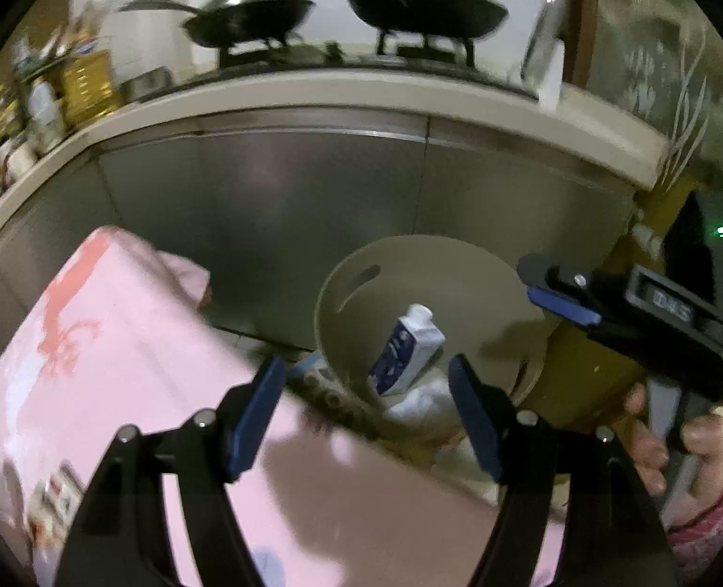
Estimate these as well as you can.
Along the viewing direction, how far away is the beige round bin @ (346, 294) (inches)? A rough figure will do. Number only.
12
How far away does the yellowish cylinder @ (582, 378) sit from the point where this was shot (inches)? A rough figure will do. Number only.
17
What's the distance to the spot at pixel (551, 398) from the camera position (inches)? A rough figure will do. Number only.
21
Estimate depth: the spot at pixel (349, 230). (in inches) A rough figure will do. Number only.
19
how much farther is the spot at pixel (375, 227) compared to the spot at pixel (322, 530)
(in inches) A rough figure will do. Number only.
14
what depth is the pink cloth @ (125, 360) at
(in inches) A rough figure will do. Number only.
7
At what distance from the camera does the spot at pixel (404, 505) appear (inches)? A rough figure will do. Number only.
5
